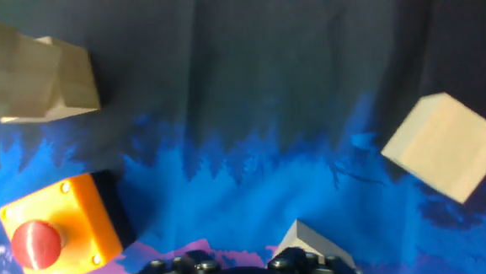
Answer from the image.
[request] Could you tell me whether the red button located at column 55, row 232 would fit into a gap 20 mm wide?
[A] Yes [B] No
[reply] [B] No
